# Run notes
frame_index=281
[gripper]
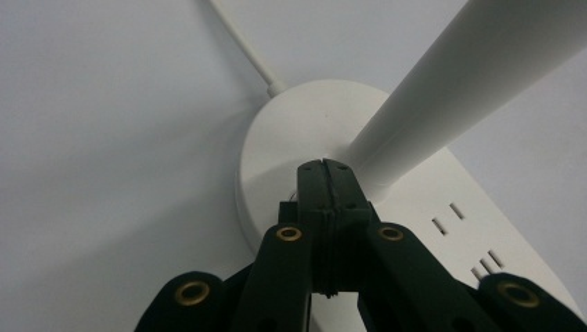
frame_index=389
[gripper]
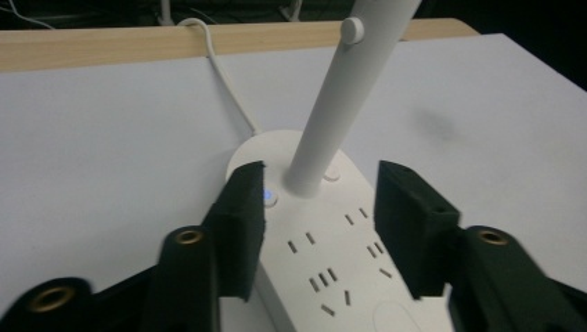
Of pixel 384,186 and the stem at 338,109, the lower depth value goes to pixel 384,186.
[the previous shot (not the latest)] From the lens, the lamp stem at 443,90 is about 67 millimeters away.
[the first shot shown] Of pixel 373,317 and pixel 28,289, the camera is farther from pixel 28,289.
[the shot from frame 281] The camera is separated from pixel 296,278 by 57 millimeters.
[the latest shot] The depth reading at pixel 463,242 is 68 millimeters.
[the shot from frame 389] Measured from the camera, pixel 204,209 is 205 millimeters away.
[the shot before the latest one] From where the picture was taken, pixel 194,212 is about 134 millimeters away.
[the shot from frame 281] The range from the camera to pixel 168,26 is 172 millimeters.
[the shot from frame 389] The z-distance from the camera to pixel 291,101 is 300 millimeters.
